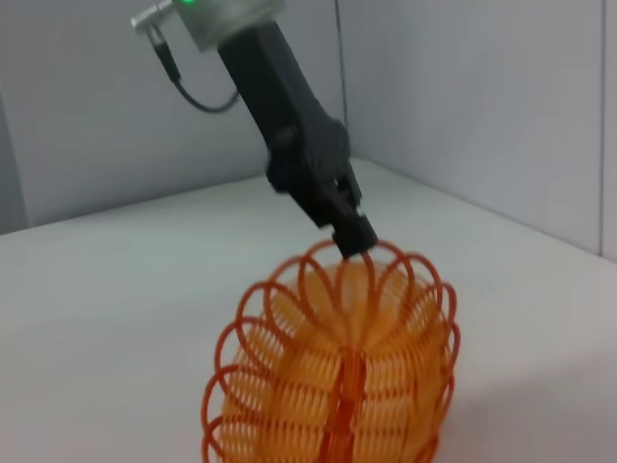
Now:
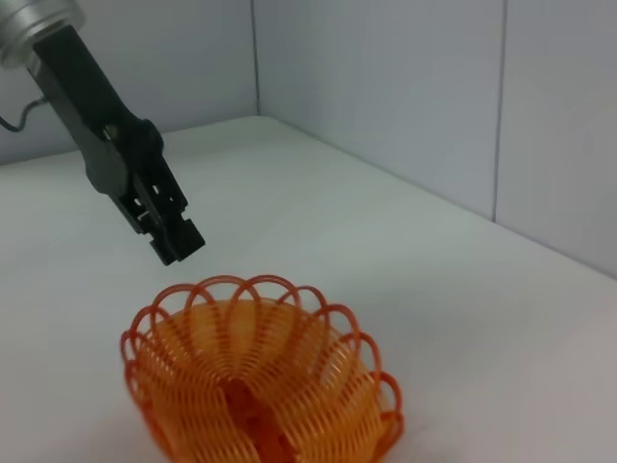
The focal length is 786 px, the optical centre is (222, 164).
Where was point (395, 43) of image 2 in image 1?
[490, 81]
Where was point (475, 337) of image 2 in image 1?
[589, 368]
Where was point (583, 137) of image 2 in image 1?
out of view
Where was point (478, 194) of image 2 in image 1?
[582, 229]
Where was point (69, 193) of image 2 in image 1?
[172, 235]
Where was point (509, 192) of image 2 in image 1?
[615, 225]
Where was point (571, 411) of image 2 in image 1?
out of view
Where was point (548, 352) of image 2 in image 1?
out of view
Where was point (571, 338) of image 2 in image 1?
out of view
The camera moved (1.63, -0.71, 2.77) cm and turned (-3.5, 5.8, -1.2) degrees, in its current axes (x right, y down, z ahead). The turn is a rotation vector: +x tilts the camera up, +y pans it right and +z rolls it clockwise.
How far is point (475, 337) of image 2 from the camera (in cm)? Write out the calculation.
In image 1: (589, 368)
Lens distortion: small
With the camera's turn undone = (589, 368) rotated by (3.5, -5.8, 1.2) degrees = (488, 317)
Shift in y = 317 − 337 = -20 px
Pixels from centre = 317 − 164 = 153 px
Depth = (focal length × move down − pixels from centre × move ahead) ÷ shift = (786 × (-0.71) − 153 × 2.77) ÷ (-20) = (-558.06 − 423.81) ÷ (-20) = -981.87 ÷ (-20) = 49.1 cm
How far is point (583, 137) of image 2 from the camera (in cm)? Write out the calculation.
In image 1: out of view, so can't triangulate
Depth ≈ 53.3 cm
